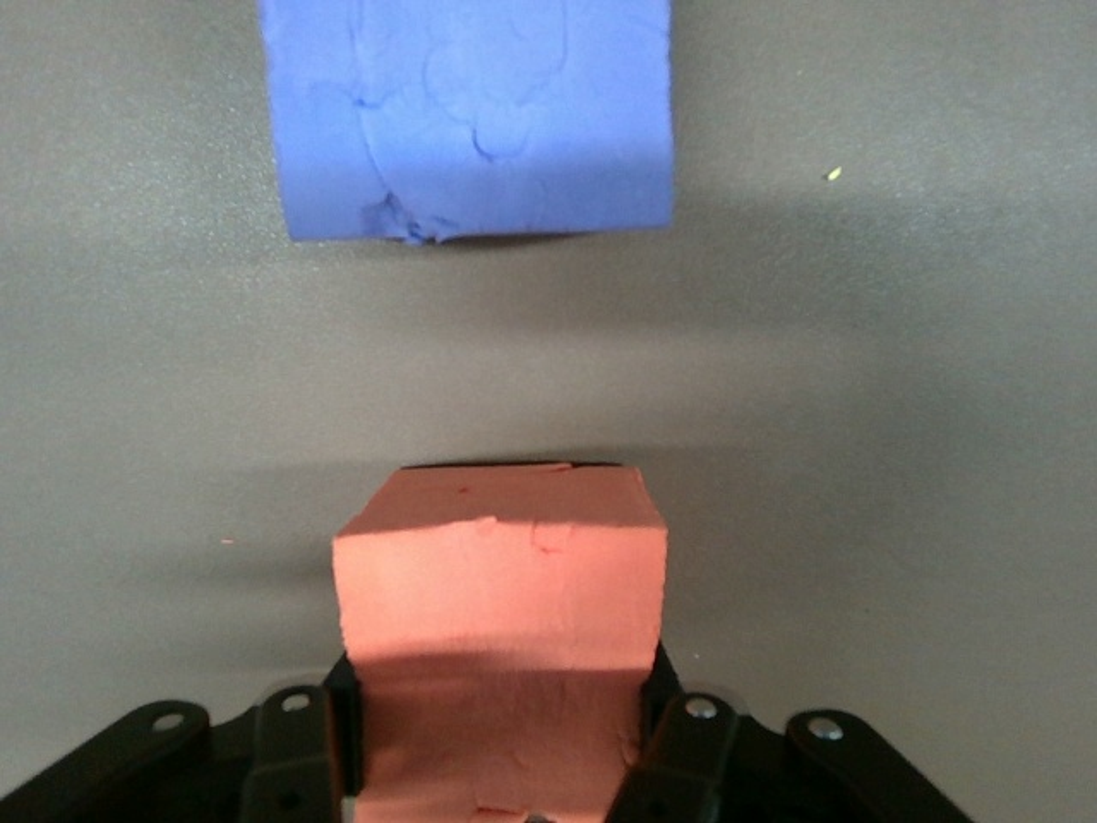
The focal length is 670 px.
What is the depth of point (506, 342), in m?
0.17
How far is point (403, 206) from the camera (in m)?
0.10
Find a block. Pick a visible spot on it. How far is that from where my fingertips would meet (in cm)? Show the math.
Where the fingertips would meet: pixel (512, 670), depth ≈ 16.4 cm
Block: pixel (501, 587), depth ≈ 11.7 cm
Ahead = object depth − fingertip depth = 11.7 − 16.4 = -4.7 cm
Right of the fingertips ≈ 0.1 cm
Down from the fingertips ≈ -3.3 cm
Distance = √(ahead² + right² + down²) = √((-4.7)² + 0.1² + (-3.3)²) = 5.7 cm
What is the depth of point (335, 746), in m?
0.11
